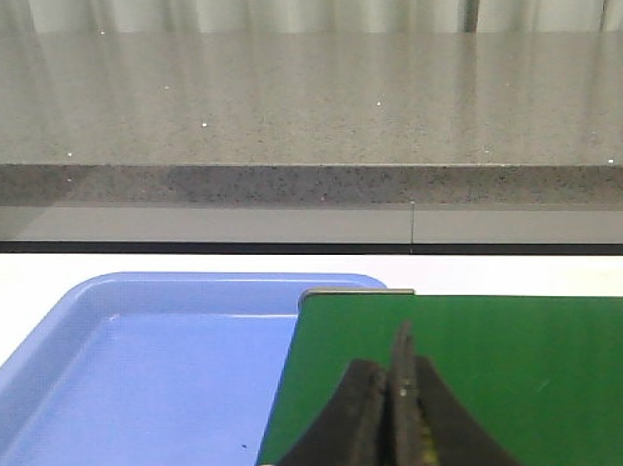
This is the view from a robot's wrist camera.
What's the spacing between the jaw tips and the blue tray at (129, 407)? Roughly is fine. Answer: Around 35 centimetres.
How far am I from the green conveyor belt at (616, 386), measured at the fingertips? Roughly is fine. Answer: Around 26 centimetres.
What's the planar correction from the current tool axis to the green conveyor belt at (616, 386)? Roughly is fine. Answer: 13 centimetres to the right, then 11 centimetres down.
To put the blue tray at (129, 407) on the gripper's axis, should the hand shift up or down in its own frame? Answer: Down.
